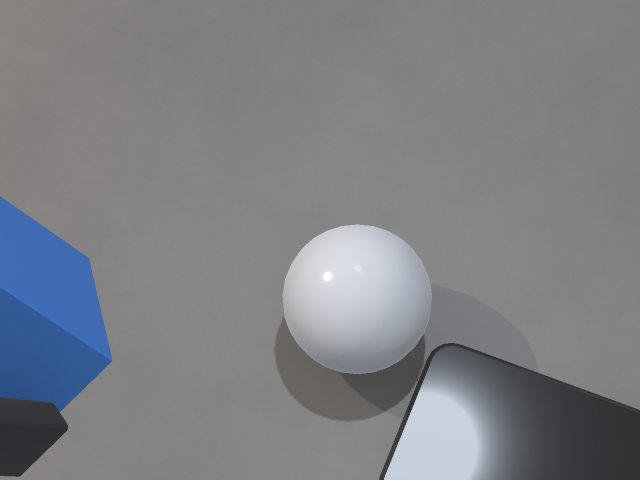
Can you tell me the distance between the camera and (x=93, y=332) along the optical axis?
539 millimetres

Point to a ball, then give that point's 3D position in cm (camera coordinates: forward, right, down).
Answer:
[357, 299], at (65.0, 1.4, 2.2)

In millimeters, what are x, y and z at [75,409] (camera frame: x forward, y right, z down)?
(690, -95, 66)

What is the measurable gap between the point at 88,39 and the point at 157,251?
0.347ft

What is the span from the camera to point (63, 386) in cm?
53.7

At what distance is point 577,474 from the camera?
0.668 meters

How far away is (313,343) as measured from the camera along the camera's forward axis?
662 mm

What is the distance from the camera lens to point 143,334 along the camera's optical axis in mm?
703

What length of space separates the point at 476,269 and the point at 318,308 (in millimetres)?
88

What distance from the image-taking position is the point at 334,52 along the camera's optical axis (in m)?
0.758

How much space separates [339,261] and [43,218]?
0.460ft

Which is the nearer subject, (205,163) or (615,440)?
(615,440)

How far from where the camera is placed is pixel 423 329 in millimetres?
670

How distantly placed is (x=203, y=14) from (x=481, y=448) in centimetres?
22.8

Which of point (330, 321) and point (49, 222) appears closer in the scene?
point (330, 321)

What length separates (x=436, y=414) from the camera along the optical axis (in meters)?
0.679

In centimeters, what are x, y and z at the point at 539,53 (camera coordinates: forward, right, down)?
(75.7, 9.3, -7.9)

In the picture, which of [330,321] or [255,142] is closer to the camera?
[330,321]
